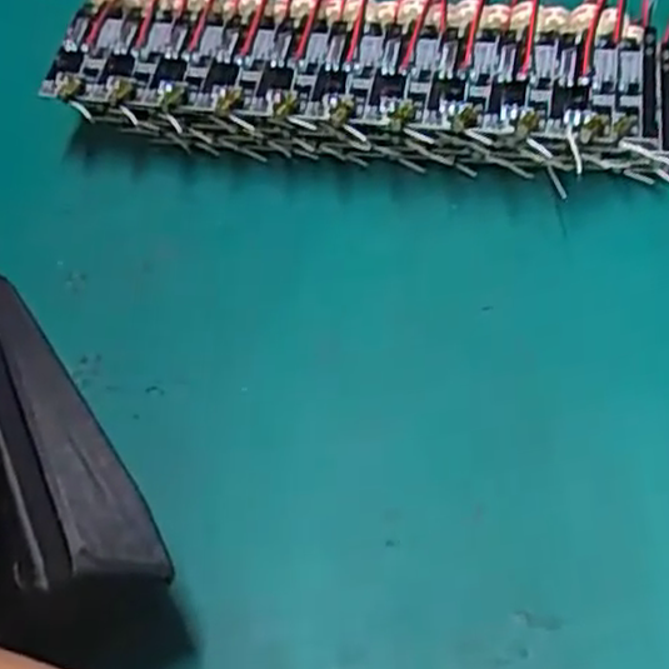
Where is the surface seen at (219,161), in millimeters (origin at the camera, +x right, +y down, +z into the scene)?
(-35, -53, 267)

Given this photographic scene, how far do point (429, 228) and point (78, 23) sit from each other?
12.1 centimetres

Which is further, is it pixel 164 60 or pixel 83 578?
pixel 164 60

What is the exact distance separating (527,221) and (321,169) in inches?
2.44

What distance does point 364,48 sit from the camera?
0.243 meters

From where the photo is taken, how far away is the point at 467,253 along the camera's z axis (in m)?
0.239

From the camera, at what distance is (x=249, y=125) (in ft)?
0.798

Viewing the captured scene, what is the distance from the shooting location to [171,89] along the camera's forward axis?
239 millimetres

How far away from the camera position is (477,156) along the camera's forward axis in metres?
0.249

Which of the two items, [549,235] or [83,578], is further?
[549,235]

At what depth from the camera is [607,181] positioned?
25.0 cm

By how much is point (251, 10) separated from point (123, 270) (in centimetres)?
8.5

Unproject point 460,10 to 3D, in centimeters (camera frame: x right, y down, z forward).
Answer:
(3.5, -9.0, 24.3)

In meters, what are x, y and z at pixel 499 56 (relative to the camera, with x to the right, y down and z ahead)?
(0.045, -0.075, 0.237)

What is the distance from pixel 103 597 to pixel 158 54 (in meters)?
0.164

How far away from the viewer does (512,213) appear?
0.805 ft

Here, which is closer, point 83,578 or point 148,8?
point 83,578

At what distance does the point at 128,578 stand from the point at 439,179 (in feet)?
0.509

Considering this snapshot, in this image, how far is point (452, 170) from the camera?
253 millimetres

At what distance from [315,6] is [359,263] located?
0.249 ft

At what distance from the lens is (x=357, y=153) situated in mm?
255
